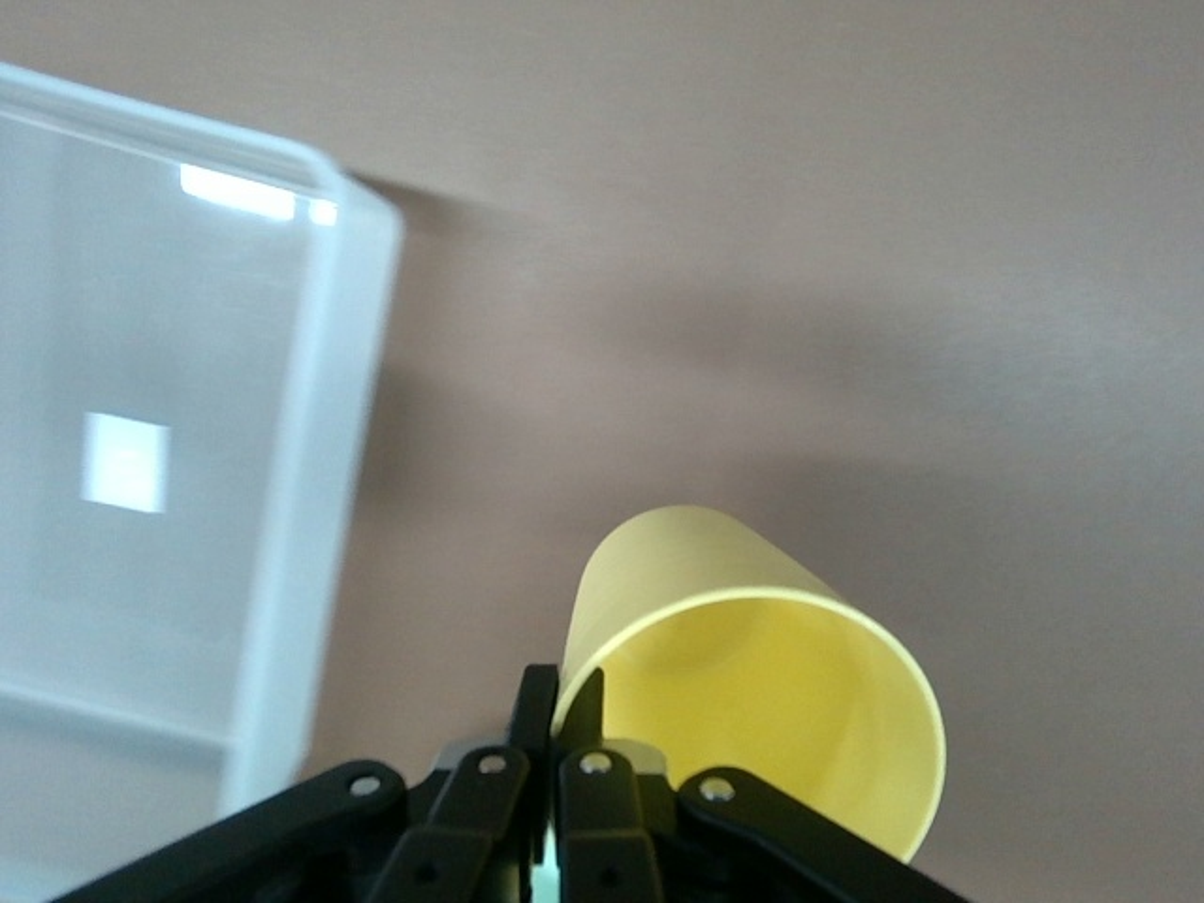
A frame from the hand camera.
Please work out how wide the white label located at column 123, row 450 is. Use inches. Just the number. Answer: 1.6
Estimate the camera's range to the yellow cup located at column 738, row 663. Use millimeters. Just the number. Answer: 232
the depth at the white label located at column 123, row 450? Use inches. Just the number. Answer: 13.8
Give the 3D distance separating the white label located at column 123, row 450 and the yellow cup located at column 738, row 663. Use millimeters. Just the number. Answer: 309
